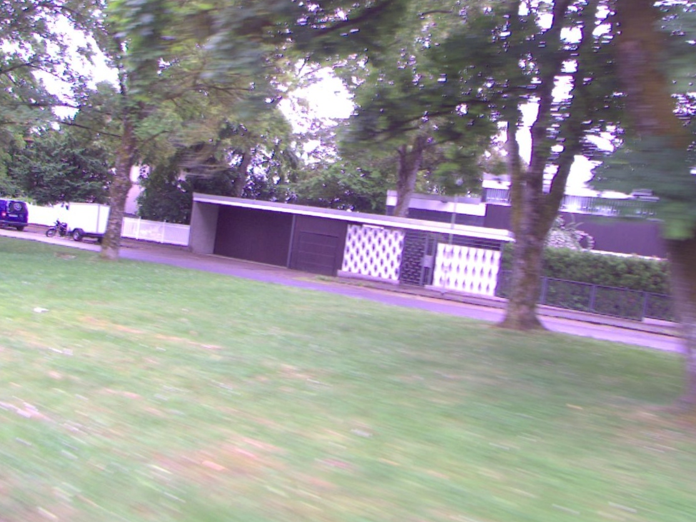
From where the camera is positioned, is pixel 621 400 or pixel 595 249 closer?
pixel 621 400

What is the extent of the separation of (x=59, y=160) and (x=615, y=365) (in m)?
42.8

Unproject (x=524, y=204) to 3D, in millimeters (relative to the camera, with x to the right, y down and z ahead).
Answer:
(3906, -1207, 13487)

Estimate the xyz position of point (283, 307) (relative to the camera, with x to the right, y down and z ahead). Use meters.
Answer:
(-1.42, 1.00, 13.86)

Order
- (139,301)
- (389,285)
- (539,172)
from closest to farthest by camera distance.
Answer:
(139,301), (539,172), (389,285)

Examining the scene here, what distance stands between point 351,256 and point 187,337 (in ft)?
76.6

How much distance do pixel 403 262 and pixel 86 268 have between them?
21539 mm

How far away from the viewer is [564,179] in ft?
45.1

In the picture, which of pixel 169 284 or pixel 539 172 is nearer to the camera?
pixel 539 172

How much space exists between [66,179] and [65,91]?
76.2ft

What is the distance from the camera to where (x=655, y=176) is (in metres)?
5.41

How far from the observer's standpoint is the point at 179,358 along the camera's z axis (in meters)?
7.19

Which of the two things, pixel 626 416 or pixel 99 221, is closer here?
pixel 626 416

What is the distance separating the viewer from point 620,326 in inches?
862

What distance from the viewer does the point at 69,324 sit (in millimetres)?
8875

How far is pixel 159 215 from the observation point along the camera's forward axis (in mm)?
39093

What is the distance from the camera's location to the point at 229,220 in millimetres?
38561

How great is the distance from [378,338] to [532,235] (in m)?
4.74

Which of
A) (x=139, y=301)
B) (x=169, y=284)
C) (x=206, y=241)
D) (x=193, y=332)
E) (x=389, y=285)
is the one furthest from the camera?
(x=206, y=241)

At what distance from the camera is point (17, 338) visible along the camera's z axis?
7623mm

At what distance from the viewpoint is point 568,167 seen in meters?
11.6

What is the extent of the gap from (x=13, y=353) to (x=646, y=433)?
642cm

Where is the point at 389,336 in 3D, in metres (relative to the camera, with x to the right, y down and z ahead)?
(0.76, 1.29, 10.90)
